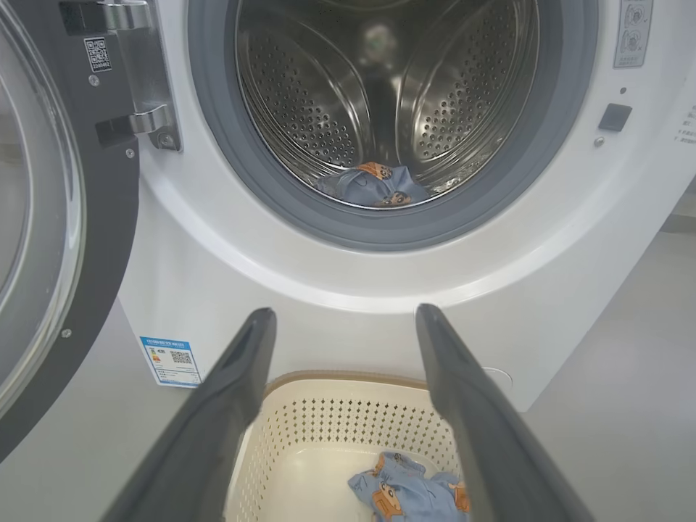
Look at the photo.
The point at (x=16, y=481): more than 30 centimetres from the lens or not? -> yes
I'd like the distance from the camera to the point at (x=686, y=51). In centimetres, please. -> around 24.7 centimetres
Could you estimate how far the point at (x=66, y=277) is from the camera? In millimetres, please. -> around 181 millimetres
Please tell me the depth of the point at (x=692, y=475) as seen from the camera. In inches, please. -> around 19.0 inches
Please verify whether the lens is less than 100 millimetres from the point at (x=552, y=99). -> no
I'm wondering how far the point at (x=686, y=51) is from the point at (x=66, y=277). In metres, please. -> around 0.444 metres
